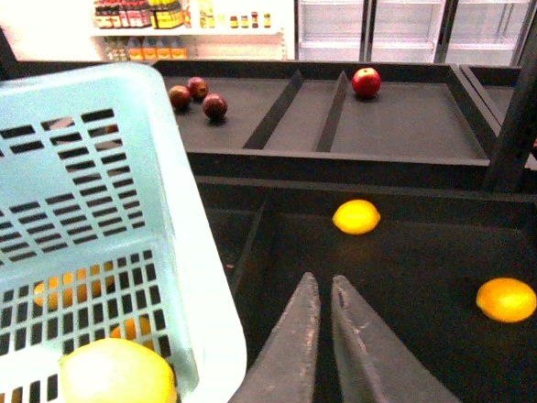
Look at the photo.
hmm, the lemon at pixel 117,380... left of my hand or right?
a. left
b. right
a

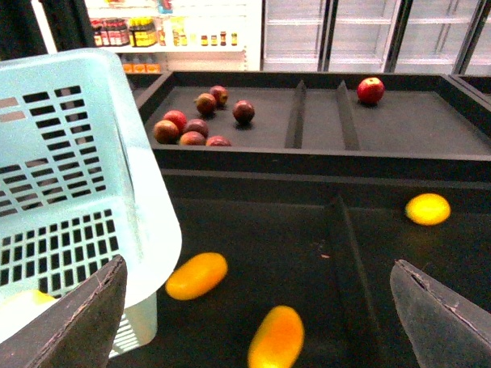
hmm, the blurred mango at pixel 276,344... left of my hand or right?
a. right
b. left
a

